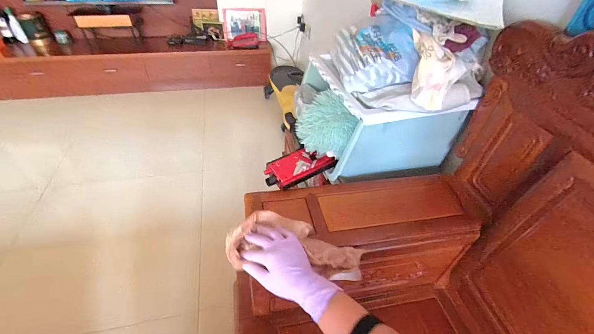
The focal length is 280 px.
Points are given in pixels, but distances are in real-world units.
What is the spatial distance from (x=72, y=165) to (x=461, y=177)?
2.459 m

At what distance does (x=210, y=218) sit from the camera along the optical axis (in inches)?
57.56

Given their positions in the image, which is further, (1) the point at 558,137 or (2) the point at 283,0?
(2) the point at 283,0

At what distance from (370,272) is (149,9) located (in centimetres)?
263.8

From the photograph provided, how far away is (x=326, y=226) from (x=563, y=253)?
0.415 meters

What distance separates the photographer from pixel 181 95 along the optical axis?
99.88 inches

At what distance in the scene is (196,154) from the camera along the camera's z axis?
2.373 meters

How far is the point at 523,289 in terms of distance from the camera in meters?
0.555

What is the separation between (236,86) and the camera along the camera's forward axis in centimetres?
243.4

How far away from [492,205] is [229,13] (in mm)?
2435

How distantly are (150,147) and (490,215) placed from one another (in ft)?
8.049

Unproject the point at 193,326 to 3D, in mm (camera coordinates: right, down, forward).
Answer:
(-391, 605, 1070)

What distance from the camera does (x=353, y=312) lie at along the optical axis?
427mm

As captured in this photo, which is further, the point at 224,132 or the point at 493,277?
the point at 224,132

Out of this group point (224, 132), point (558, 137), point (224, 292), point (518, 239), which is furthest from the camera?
point (224, 132)

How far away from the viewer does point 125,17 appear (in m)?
2.254

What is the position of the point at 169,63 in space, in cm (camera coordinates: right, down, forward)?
(-106.3, -86.1, 235.4)

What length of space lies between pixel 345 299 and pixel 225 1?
253.0cm

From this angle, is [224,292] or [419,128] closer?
[419,128]

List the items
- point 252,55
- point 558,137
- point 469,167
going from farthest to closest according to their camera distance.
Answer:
1. point 252,55
2. point 469,167
3. point 558,137

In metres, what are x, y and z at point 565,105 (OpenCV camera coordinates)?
(0.453, -0.104, 0.476)

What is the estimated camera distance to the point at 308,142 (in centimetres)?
67.8

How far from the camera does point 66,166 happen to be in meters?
2.032
